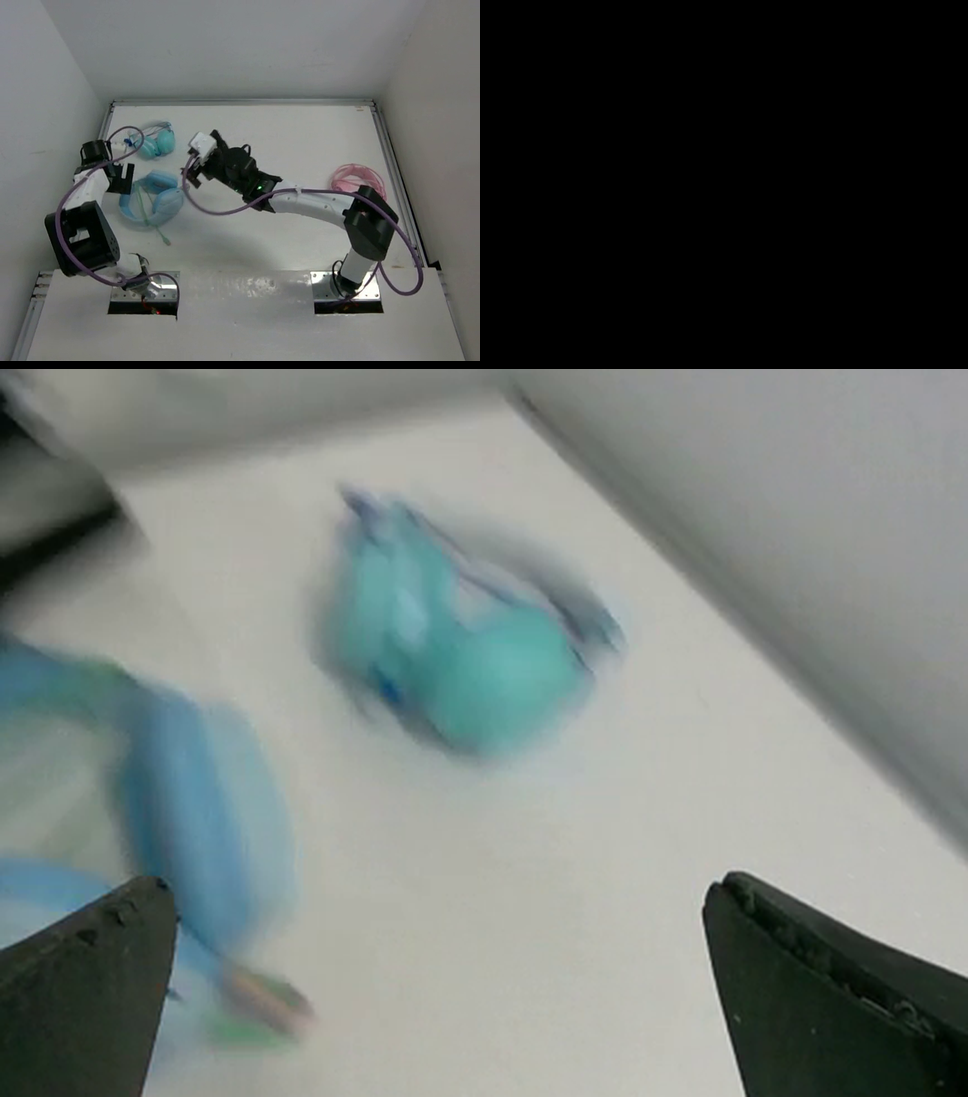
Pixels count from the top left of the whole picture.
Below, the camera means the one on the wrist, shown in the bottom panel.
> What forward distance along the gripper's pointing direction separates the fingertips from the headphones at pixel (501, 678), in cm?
About 24.3 cm
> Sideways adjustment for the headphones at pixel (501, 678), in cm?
2.8 cm to the right
